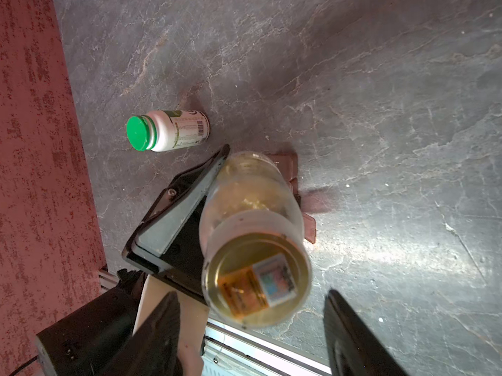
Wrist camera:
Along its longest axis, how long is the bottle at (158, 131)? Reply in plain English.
Roughly 4.4 inches at its longest.
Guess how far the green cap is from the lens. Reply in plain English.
Depth: 11.8 inches.
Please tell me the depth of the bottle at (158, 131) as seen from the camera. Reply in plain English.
It's roughly 12.1 inches from the lens.
